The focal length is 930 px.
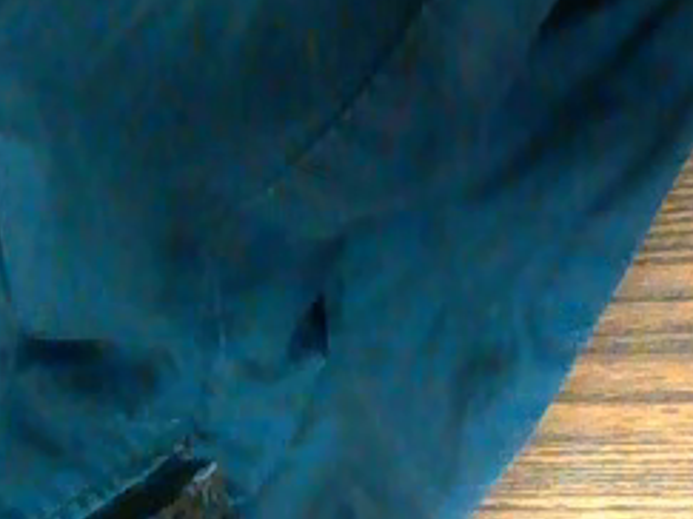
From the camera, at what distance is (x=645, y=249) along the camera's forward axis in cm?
17.7

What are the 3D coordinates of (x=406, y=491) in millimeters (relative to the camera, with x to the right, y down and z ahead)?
(15, 52, 214)

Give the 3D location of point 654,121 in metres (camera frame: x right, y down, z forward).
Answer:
(0.058, -0.026, 0.167)

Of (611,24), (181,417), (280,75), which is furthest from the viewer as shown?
(181,417)

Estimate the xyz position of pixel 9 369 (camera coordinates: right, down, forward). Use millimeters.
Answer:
(-87, 28, 277)

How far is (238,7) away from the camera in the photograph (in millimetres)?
210

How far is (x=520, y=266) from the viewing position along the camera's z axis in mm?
188

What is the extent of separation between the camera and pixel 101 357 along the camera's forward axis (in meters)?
0.256

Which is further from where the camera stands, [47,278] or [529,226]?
[47,278]

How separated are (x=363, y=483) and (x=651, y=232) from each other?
3.52 inches

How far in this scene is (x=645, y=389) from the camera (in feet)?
0.597

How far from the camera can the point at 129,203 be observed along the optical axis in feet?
0.771

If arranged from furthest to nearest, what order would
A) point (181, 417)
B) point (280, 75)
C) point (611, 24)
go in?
point (181, 417) > point (280, 75) > point (611, 24)

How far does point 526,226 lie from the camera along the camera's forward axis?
18.5cm

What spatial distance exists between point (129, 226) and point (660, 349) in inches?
5.07

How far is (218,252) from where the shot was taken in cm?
22.7

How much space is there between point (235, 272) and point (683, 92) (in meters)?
0.113

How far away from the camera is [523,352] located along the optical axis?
192 millimetres

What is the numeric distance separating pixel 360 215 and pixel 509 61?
0.161ft

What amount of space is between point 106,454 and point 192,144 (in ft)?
0.294

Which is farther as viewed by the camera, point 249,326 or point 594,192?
point 249,326

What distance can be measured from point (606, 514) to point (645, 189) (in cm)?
7.0

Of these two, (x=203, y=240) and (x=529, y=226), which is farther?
(x=203, y=240)
